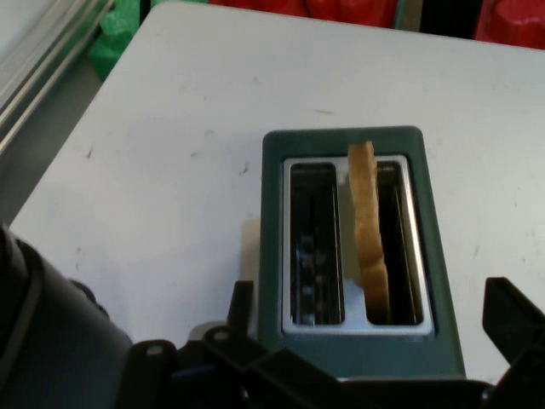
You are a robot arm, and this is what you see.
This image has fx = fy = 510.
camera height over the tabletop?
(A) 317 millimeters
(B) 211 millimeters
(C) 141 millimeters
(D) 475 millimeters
D
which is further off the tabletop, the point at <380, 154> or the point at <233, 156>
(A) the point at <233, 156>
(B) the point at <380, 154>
B
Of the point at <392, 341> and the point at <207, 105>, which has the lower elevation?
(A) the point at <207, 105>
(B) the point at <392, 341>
A
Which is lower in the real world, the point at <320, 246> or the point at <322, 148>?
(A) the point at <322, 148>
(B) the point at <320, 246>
B
